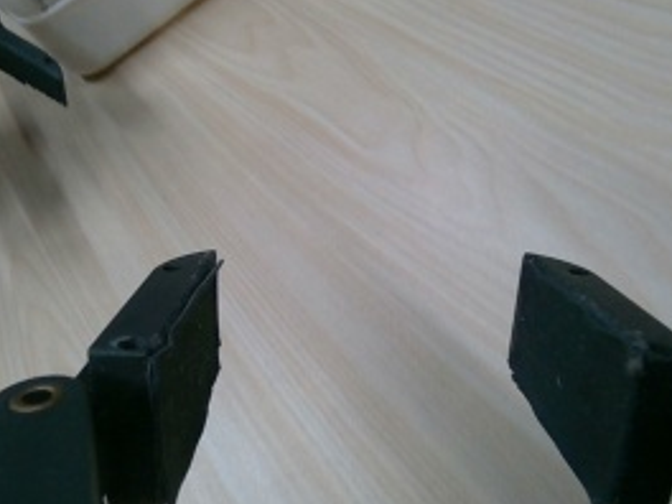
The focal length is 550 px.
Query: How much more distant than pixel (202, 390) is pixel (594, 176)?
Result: Roughly 108 mm.
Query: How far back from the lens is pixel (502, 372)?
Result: Roughly 172 mm.
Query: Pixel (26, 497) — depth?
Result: Roughly 51 mm.
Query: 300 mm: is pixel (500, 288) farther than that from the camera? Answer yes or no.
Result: No.
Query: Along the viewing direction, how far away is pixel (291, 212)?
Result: Roughly 233 mm.
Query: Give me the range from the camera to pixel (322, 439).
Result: Roughly 179 mm.
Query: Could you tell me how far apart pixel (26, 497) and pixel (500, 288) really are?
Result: Roughly 159 mm.
